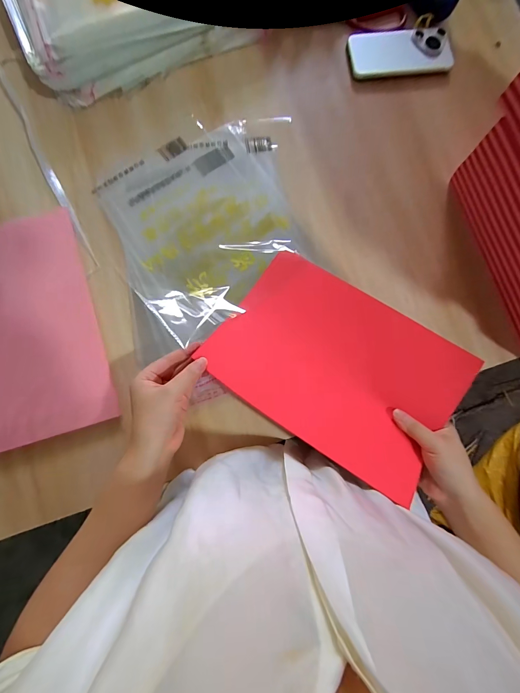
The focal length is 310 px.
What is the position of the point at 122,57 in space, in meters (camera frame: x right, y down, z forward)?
(-0.192, -0.405, 0.438)

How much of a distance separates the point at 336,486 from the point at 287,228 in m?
0.344

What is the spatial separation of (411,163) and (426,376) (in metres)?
0.328

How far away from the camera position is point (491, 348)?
0.455 metres

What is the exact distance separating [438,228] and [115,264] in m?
0.474

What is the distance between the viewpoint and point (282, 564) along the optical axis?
8.31 inches

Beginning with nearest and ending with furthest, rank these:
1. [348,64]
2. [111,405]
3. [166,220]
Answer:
[111,405] → [166,220] → [348,64]

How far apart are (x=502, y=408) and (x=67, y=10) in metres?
1.670

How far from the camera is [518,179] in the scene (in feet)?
1.261

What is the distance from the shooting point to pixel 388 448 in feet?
1.220

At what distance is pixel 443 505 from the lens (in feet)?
1.187

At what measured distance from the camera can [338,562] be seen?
22.1 centimetres

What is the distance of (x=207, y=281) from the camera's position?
1.439 ft

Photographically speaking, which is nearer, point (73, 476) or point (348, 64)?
point (73, 476)

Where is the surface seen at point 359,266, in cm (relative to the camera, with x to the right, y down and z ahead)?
(14.5, -11.6, 45.6)

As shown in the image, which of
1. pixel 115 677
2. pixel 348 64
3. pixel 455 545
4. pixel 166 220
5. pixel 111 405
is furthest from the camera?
pixel 348 64

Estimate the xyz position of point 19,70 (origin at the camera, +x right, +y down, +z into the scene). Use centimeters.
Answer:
(-35.8, -41.1, 46.6)

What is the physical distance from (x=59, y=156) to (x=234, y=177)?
25.3 cm

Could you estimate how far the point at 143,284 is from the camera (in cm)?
43.0

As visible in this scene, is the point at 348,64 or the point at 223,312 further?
the point at 348,64

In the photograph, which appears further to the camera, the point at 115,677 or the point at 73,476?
the point at 73,476

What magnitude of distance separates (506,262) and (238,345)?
390 mm

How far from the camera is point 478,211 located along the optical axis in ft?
1.472
